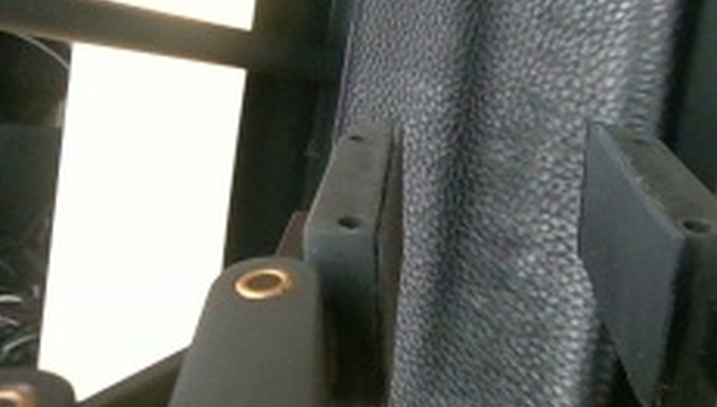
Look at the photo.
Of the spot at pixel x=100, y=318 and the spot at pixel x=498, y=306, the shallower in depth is the spot at pixel x=498, y=306.
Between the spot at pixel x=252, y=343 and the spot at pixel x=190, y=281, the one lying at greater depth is the spot at pixel x=190, y=281.
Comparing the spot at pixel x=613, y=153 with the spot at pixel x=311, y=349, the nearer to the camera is the spot at pixel x=311, y=349.
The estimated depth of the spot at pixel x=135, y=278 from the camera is 341 mm.
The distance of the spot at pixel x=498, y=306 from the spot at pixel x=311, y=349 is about 108 mm.
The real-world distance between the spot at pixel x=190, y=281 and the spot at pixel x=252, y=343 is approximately 249 mm.
